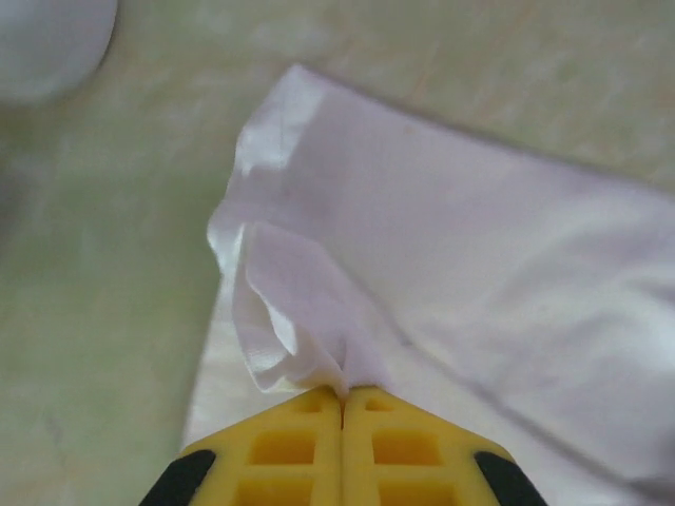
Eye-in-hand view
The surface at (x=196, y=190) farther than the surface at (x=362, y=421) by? Roughly 0.110 metres.
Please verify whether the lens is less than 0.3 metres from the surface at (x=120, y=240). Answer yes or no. Yes
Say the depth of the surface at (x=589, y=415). 0.189 metres.
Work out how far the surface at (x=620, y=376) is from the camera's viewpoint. Looks like 0.192 metres.
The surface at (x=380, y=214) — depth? It's roughly 0.193 metres from the lens.
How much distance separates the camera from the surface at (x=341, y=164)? Around 0.191 metres.
